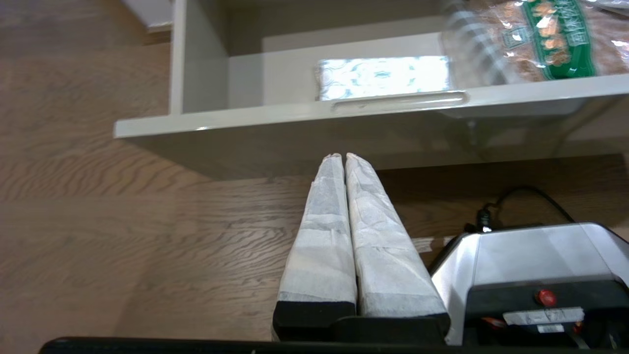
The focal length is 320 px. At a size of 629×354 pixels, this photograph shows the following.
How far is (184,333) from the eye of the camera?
858mm

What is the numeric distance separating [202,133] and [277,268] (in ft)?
2.010

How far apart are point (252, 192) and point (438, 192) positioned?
20.19 inches

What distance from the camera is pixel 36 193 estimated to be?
3.337 feet

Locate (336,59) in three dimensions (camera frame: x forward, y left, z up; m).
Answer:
(0.543, -0.032, 0.207)

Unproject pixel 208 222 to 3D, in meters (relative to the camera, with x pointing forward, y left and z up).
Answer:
(0.913, 0.313, -0.117)

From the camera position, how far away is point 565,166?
83.5 centimetres

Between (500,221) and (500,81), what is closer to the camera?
(500,81)

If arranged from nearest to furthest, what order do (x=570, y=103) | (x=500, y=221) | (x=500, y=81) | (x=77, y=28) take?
(x=570, y=103), (x=500, y=81), (x=500, y=221), (x=77, y=28)

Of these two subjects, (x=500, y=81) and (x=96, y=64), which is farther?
(x=96, y=64)

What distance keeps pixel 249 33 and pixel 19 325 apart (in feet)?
3.705

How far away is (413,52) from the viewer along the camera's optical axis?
530mm

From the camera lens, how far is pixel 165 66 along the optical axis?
1.038 metres

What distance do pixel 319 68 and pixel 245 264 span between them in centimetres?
58.2

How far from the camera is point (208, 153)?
1.276 ft

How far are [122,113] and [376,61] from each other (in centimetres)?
89.7

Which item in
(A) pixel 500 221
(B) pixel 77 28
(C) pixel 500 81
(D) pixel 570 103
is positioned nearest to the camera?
(D) pixel 570 103

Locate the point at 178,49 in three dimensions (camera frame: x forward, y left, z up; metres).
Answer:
(0.390, 0.171, 0.162)

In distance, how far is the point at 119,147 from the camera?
39.19 inches

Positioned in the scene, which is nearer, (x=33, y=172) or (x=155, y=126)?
(x=155, y=126)

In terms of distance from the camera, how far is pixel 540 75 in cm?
46.7

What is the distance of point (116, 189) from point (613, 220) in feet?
4.484

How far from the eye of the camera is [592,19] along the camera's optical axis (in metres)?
0.455
